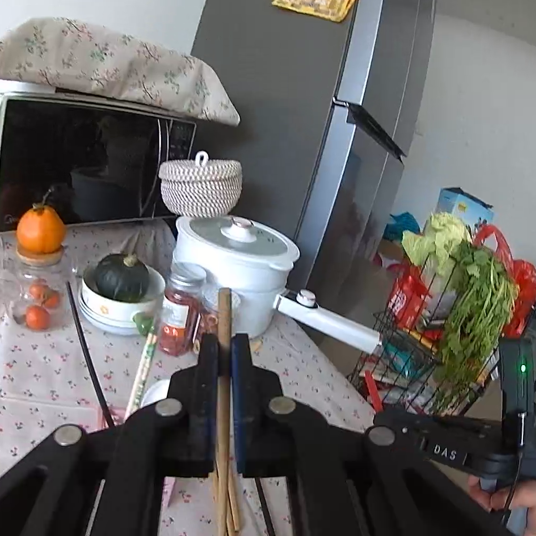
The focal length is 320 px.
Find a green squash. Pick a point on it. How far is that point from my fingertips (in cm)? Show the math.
Where the fingertips would meet: at (222, 346), depth ≈ 13.1 cm
Green squash: at (122, 278), depth ≈ 51.8 cm
Ahead = object depth - fingertip depth = 51.8 - 13.1 = 38.7 cm
Right of the fingertips ≈ -16.7 cm
Down from the fingertips ≈ -0.7 cm
Straight-line distance = sqrt(ahead^2 + right^2 + down^2) = sqrt(38.7^2 + (-16.7)^2 + (-0.7)^2) = 42.2 cm
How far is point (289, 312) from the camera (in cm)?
57.5
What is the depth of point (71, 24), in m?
0.390
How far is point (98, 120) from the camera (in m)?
0.538
